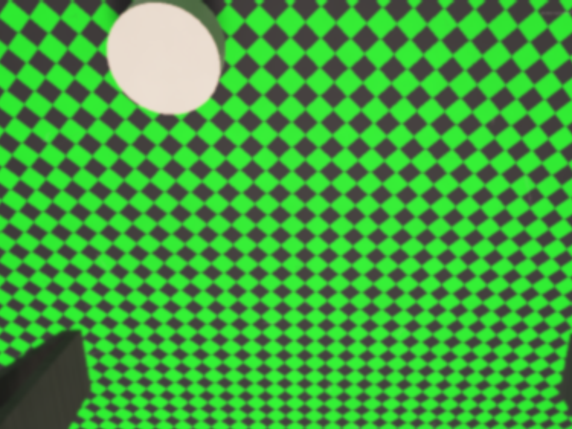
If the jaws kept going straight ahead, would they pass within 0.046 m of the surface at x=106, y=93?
No
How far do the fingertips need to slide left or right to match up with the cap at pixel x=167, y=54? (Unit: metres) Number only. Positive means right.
-0.073
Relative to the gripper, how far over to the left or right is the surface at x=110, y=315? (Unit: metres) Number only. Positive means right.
-0.144
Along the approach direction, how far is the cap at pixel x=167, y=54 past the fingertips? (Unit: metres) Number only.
0.217
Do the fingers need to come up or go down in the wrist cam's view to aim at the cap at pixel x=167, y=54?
up
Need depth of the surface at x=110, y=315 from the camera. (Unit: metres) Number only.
0.416
